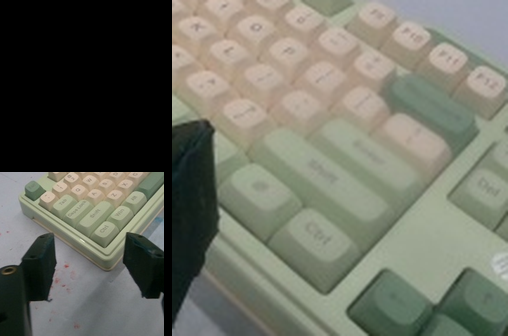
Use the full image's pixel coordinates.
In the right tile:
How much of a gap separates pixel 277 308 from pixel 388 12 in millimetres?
140

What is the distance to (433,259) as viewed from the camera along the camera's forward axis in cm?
16.2

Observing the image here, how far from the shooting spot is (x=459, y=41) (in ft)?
0.787

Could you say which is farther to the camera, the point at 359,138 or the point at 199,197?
the point at 359,138

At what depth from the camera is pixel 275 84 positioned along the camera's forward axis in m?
0.189

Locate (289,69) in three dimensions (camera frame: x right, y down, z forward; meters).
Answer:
(-0.020, -0.038, 0.199)

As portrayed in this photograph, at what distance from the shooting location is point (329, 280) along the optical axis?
14.8 cm

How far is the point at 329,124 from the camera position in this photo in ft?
0.594

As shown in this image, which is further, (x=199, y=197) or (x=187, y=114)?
(x=187, y=114)

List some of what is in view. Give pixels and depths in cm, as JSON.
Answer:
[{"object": "dark green arrow keys", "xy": [454, 329], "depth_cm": 14.1}]

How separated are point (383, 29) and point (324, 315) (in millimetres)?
128

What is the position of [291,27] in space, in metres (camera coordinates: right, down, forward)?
(-0.020, -0.059, 0.212)

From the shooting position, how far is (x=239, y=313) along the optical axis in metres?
0.161

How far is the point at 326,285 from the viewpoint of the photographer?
0.148 m

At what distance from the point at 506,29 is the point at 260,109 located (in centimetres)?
20.8

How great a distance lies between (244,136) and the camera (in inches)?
6.76

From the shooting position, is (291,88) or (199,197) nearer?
(199,197)
